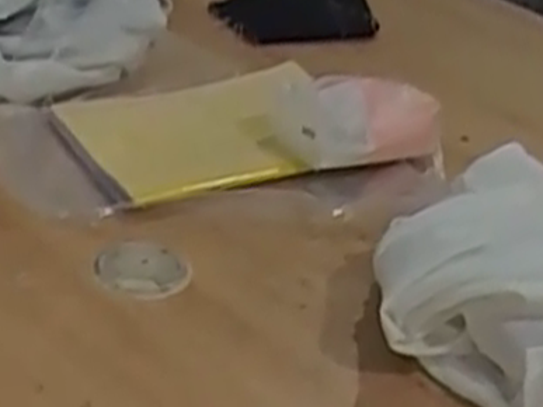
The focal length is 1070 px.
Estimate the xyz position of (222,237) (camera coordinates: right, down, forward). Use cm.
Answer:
(-3.5, 2.5, 76.6)

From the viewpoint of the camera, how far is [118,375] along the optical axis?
0.643 m

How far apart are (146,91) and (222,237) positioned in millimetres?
236

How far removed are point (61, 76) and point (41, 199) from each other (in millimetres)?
166

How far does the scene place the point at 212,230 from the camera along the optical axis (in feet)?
2.542

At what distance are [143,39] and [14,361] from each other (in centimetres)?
40.0

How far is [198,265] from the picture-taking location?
73.6cm

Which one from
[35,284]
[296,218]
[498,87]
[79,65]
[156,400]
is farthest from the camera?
[498,87]

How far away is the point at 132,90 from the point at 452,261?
0.409 meters

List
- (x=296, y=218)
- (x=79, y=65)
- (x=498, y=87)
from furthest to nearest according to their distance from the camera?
1. (x=498, y=87)
2. (x=79, y=65)
3. (x=296, y=218)

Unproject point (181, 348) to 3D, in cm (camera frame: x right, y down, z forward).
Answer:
(-5.6, 9.0, 66.8)

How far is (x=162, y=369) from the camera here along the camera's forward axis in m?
0.648

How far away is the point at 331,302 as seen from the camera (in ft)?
2.367

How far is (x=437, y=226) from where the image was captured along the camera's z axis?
25.94 inches

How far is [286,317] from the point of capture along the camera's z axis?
27.85 inches

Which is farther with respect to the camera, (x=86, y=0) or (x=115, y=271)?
(x=86, y=0)

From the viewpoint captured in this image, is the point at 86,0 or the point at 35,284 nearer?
the point at 35,284

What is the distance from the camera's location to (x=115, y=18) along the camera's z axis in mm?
974

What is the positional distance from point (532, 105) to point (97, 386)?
65.7 cm

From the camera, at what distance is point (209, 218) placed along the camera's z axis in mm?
787

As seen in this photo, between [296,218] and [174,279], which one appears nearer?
[174,279]

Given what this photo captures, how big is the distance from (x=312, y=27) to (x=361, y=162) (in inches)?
12.09

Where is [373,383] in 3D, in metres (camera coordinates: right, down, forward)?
(0.062, 0.110, 0.652)
